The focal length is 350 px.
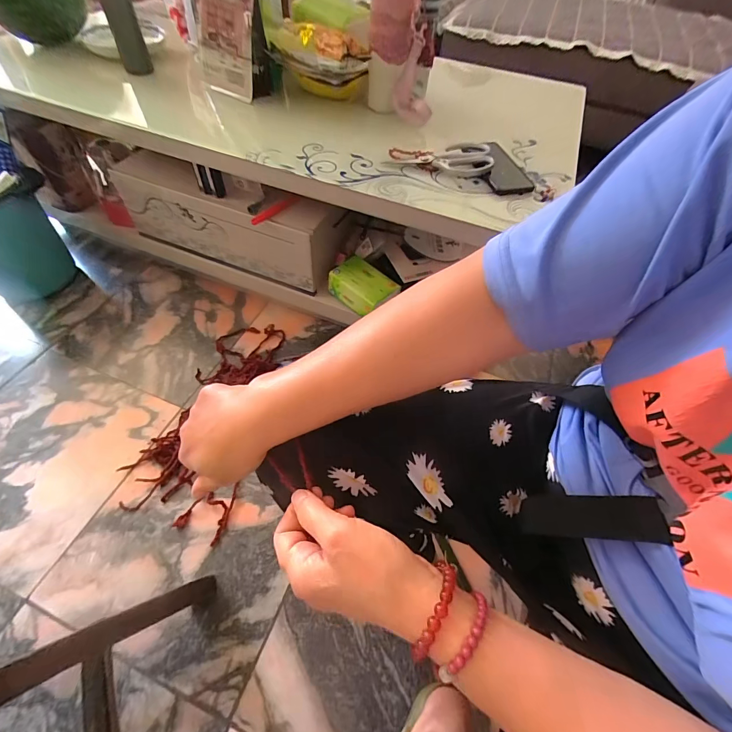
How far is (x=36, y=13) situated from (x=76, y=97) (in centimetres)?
20.8

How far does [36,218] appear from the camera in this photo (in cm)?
95.5

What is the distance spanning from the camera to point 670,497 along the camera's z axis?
251 mm

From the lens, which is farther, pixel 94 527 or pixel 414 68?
pixel 414 68

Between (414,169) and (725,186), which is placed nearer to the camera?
(725,186)

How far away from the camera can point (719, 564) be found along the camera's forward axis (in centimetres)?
19.1

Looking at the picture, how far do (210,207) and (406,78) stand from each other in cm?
58.2

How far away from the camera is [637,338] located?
238 millimetres

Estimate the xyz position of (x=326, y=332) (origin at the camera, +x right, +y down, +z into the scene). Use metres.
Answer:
(-0.113, -0.095, 1.010)

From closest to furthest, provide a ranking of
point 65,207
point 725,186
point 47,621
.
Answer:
point 725,186 → point 47,621 → point 65,207

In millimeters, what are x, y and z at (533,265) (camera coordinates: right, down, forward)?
(110, -66, 233)

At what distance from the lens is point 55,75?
37.72 inches

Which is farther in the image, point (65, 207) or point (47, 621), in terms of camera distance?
point (65, 207)

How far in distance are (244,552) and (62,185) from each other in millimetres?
1194

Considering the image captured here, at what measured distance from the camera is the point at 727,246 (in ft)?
0.588

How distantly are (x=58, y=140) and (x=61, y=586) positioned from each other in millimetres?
1092

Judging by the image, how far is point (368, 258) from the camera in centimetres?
90.2

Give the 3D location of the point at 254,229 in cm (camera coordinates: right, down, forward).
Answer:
(-25.6, -31.4, 81.7)

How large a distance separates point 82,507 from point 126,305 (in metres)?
0.577

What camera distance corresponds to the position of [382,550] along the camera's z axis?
0.227 meters

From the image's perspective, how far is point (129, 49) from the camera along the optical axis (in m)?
0.854

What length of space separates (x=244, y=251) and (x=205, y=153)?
0.760 ft

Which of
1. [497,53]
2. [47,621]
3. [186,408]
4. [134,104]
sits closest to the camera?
[47,621]
